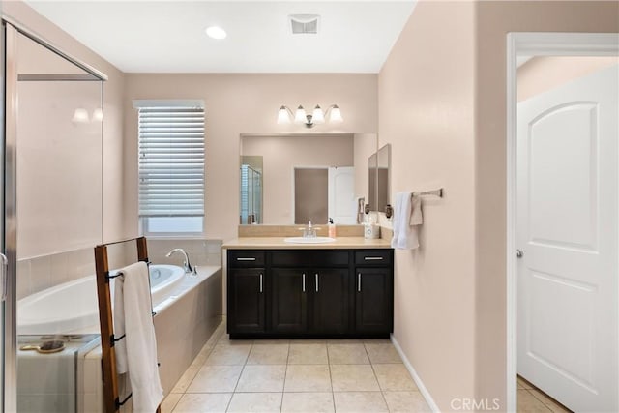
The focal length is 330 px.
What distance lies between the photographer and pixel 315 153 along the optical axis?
3.39 m

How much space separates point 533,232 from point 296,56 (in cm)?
234

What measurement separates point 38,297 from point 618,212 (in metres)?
2.97

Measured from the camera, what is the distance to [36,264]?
1646 mm

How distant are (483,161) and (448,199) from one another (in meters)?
0.33

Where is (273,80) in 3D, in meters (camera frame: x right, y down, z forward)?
(-0.37, -1.29, 3.38)

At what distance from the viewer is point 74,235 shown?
1834mm

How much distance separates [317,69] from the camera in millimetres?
3266

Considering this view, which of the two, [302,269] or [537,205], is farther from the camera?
[302,269]

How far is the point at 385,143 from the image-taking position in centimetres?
311

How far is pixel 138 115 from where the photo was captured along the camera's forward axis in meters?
3.38

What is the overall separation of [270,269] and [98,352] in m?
1.44

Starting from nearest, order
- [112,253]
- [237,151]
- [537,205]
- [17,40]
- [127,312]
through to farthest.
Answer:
[17,40] → [127,312] → [537,205] → [112,253] → [237,151]

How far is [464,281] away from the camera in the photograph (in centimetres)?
152

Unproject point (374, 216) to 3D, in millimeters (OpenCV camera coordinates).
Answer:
(673, 100, 3412)

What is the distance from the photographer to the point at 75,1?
2.21m

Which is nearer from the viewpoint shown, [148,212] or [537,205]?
[537,205]

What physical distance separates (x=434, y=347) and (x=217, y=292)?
2.13 m

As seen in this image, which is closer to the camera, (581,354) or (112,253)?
(581,354)

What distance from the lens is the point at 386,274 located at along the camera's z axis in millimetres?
2869

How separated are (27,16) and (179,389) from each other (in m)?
2.70

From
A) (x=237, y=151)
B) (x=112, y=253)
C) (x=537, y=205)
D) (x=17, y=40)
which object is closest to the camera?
(x=17, y=40)

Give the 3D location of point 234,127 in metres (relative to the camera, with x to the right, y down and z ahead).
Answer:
(-0.77, -0.81, 3.40)
